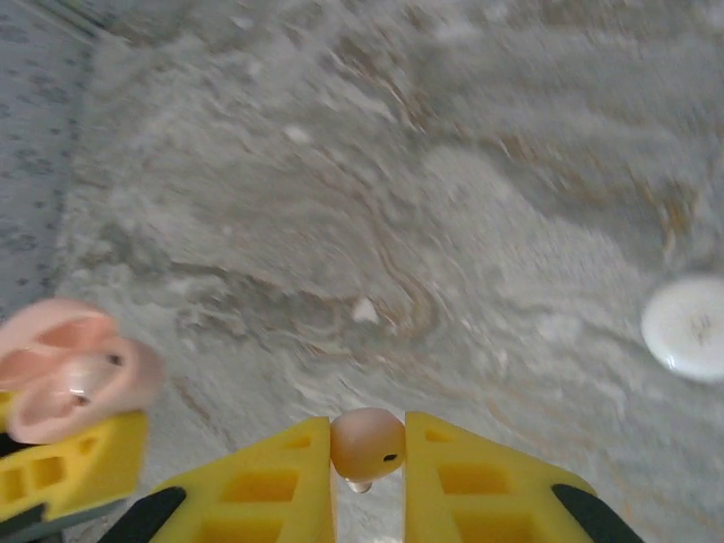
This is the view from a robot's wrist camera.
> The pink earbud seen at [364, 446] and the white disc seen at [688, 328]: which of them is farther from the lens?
The white disc
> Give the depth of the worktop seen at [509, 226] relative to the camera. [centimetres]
Approximately 28.1 centimetres
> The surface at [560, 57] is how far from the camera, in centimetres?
Approximately 28.3 centimetres
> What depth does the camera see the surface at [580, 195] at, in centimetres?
Approximately 26.2 centimetres
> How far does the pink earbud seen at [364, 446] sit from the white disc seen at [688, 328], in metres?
Approximately 0.196 metres
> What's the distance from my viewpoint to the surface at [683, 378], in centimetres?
Approximately 22.0 centimetres
